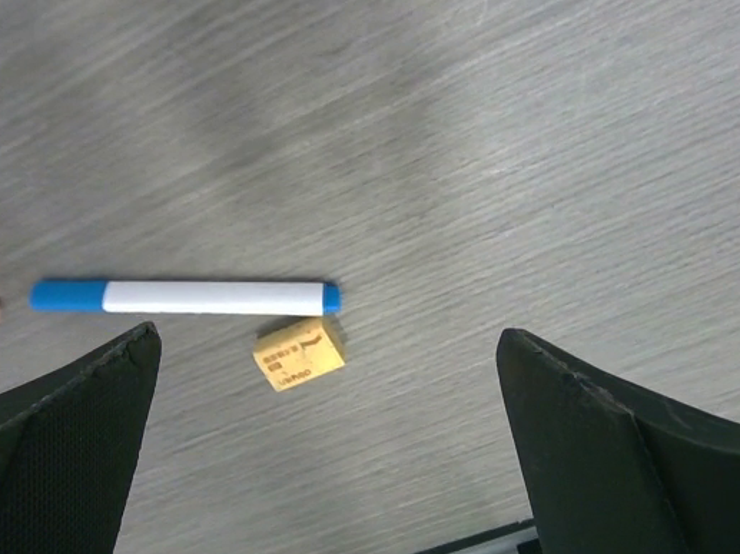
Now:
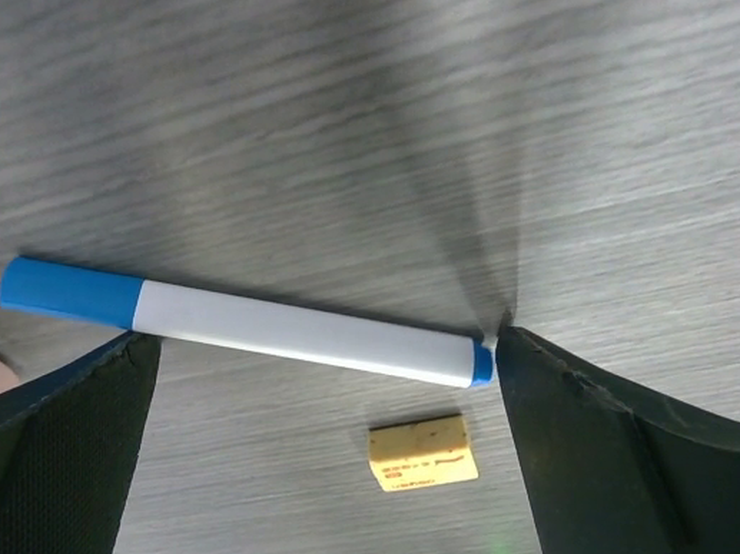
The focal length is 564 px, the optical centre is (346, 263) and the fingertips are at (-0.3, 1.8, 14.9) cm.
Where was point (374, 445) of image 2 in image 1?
[258, 345]
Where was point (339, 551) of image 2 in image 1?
[286, 519]
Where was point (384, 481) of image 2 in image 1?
[270, 376]
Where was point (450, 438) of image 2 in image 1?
[310, 325]
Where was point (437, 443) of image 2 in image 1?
[300, 329]
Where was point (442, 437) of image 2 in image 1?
[305, 326]
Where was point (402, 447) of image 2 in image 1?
[278, 339]
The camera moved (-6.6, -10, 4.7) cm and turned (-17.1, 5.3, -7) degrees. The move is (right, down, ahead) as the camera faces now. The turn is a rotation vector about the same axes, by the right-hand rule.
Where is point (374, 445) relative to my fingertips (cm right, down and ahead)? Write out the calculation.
Match in image 1: (258, 345)
Lens distortion: small
Corrected for the turn = (258, 345) rotated by (17.1, -5.3, 7) degrees = (204, 161)
Parallax in y = 161 − 445 = -284 px
Pixels from centre = 161 − 263 = -102 px
Depth = (focal length × move down − pixels from centre × move ahead) ÷ parallax = (564 × (-10) − (-102) × 4.7) ÷ (-284) = (-5640 − (-479.4)) ÷ (-284) = -5160.6 ÷ (-284) = 18.2 cm
Right of the camera = (x − centre x) × depth ÷ focal length = (374 − 346) × 18.2 ÷ 564 = 0.9 cm
Down from the camera = (y − centre y) × depth ÷ focal length = (445 − 263) × 18.2 ÷ 564 = 5.9 cm
Offset = (right, down, depth) − fingertips = (0.9, 5.9, 18.2) − (-0.3, 1.8, 14.9) = (1.2, 4.1, 3.3) cm
Between the fingers? no
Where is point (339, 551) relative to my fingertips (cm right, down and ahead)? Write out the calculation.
Match in image 1: (286, 519)
Lens distortion: small
Corrected for the turn = (286, 519) rotated by (17.1, -5.3, 7) degrees = (220, 327)
Parallax in y = 327 − 551 = -224 px
Pixels from centre = 327 − 263 = 64 px
Depth = (focal length × move down − pixels from centre × move ahead) ÷ parallax = (564 × (-10) − 64 × 4.7) ÷ (-224) = (-5640 − 300.8) ÷ (-224) = -5940.8 ÷ (-224) = 26.5 cm
Right of the camera ≈ -0.3 cm
Down from the camera ≈ 13.7 cm
Offset = (right, down, depth) − fingertips = (-0.3, 13.7, 26.5) − (-0.3, 1.8, 14.9) = (0.0, 11.9, 11.6) cm
Between the fingers? no
